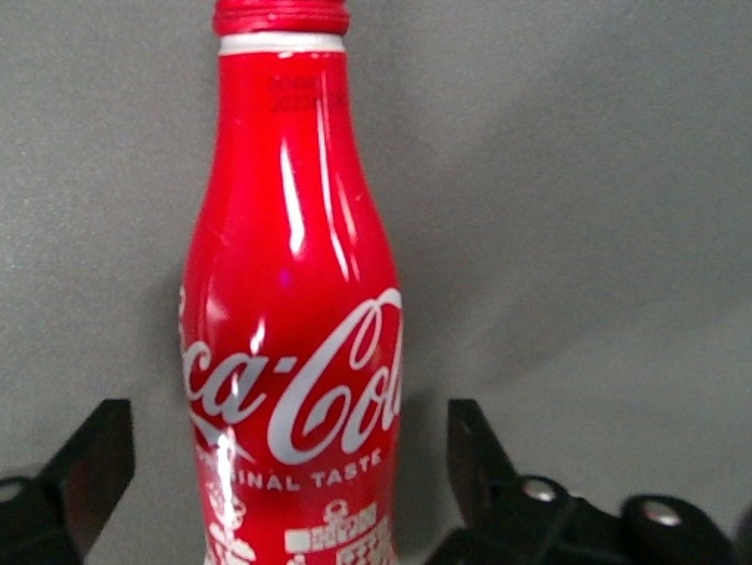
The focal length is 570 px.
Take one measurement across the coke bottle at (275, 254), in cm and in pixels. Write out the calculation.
Physical span ≈ 4.4 cm
Opposite edges: (188, 254), (391, 254)
Apparent span = 391 - 188 = 203 px
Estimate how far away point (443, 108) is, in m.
0.15
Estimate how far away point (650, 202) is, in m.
0.16
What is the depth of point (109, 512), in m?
0.13
